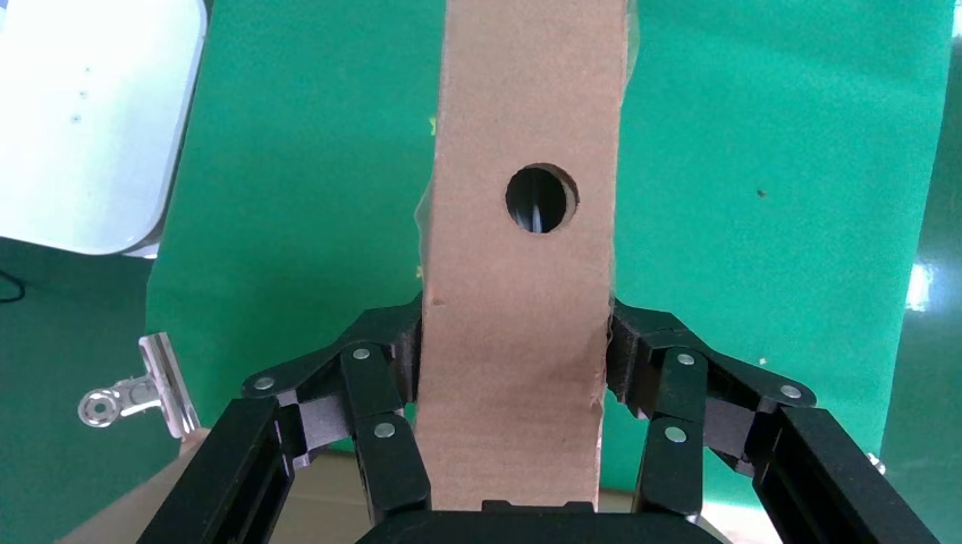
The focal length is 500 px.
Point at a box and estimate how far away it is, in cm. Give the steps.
Pixel: (521, 136)
Edge pixels: (427, 248), (612, 259)
Size in pixels = √((612 − 427)² + (259 − 248)²) = 185 px
Physical size ≈ 5.0 cm
Distance from the camera = focal length × physical size / size in pixels = 500 × 5.0 / 185 = 13.5 cm
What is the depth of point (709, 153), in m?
0.419
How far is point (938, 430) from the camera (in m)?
0.428
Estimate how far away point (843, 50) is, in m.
0.422
